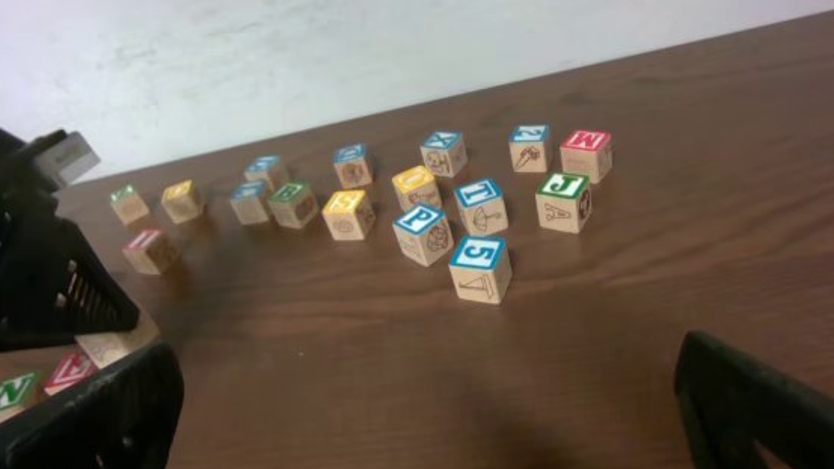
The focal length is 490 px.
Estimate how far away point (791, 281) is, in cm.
27.0
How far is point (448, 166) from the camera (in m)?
0.442
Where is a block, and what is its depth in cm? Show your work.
Location: (478, 261)
Endpoints: (478, 301), (482, 236)
Size in pixels = √((482 − 478)² + (301 − 236)²) = 65 px
Actual size ≈ 4.1 cm
Depth = focal length × actual size ÷ size in pixels = 490 × 4.1 ÷ 65 = 30.9 cm
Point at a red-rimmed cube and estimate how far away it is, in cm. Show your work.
Location: (585, 148)
Endpoints: (561, 156), (611, 156)
Size in pixels = 611 − 561 = 50 px
Actual size ≈ 3.8 cm
Depth = focal length × actual size ÷ size in pixels = 490 × 3.8 ÷ 50 = 37.2 cm
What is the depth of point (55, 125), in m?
0.643
